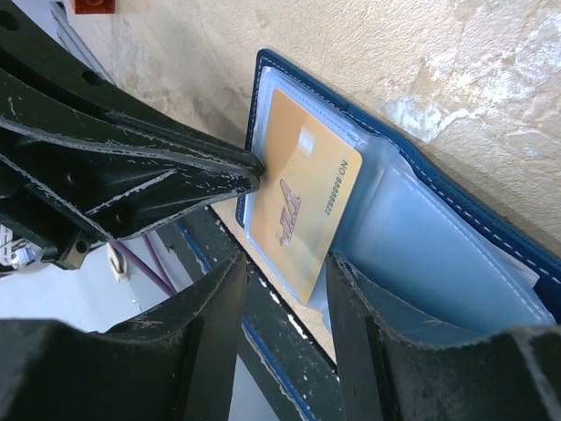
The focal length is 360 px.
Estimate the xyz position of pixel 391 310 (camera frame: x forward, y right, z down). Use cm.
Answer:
(8.6, 2.7, 2.4)

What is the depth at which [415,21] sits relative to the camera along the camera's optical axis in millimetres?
100

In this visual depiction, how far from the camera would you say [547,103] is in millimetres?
80

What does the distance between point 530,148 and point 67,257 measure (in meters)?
0.182

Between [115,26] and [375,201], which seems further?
[115,26]

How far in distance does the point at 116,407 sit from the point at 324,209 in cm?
10.3

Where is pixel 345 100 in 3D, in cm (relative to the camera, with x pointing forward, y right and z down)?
(12.8, 2.3, -3.9)

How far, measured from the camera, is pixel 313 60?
0.137 metres

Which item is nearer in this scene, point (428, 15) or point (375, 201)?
point (428, 15)

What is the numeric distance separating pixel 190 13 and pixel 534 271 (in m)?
0.208

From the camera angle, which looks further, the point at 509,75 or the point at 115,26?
the point at 115,26

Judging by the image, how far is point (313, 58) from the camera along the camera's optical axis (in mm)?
137

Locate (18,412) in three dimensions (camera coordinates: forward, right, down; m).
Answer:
(0.032, -0.024, 0.018)

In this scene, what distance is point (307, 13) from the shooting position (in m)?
0.132

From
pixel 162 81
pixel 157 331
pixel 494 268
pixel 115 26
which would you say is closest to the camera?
pixel 157 331

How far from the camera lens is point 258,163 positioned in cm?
16.2

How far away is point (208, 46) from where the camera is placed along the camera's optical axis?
200 millimetres

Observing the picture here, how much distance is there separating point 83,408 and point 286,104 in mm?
125

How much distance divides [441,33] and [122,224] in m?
0.156

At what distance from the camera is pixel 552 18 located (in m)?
0.075

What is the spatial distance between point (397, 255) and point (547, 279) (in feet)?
0.140

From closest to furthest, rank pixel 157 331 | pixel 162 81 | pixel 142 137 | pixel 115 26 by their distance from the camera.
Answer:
pixel 157 331 → pixel 142 137 → pixel 162 81 → pixel 115 26

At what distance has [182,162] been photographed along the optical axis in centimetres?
15.1
